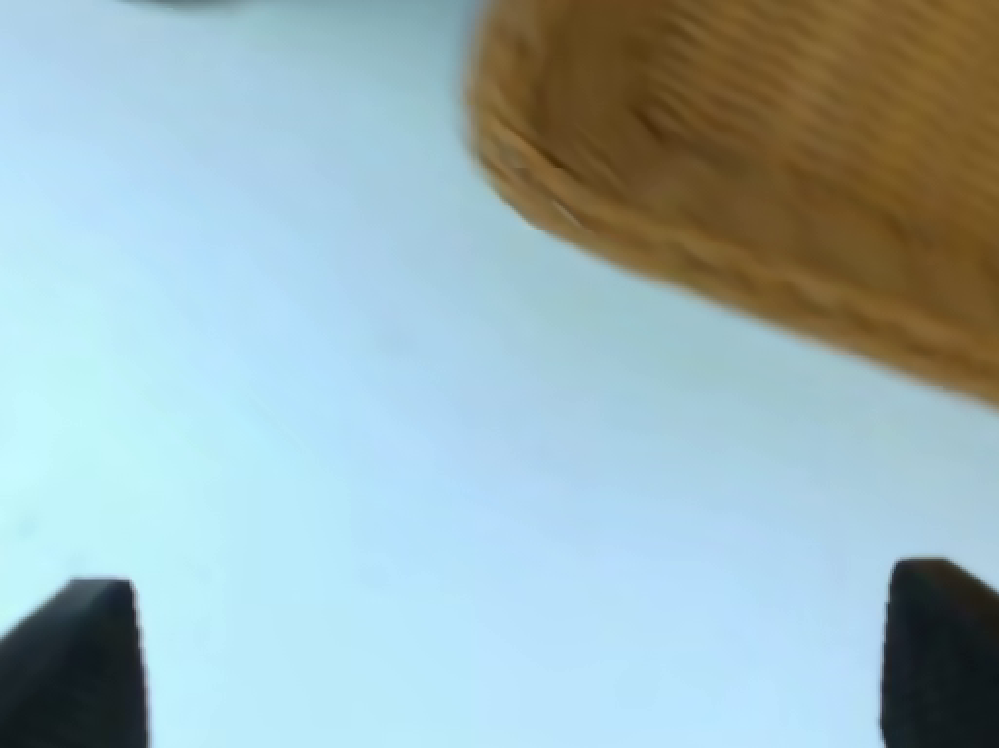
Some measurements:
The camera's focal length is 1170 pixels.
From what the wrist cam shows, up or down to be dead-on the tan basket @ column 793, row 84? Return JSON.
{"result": "up"}
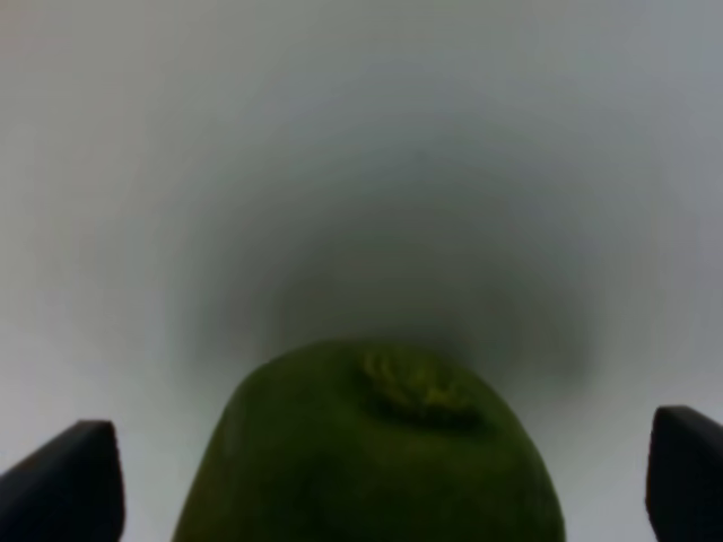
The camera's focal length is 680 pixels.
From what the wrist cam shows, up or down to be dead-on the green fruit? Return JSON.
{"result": "up"}
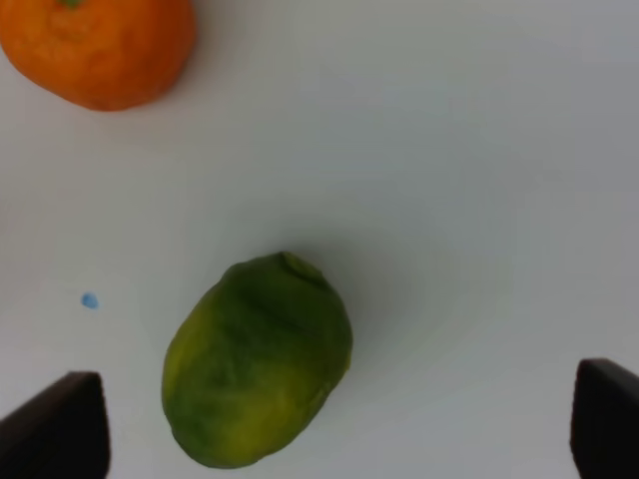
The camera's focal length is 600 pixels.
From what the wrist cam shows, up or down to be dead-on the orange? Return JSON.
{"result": "up"}
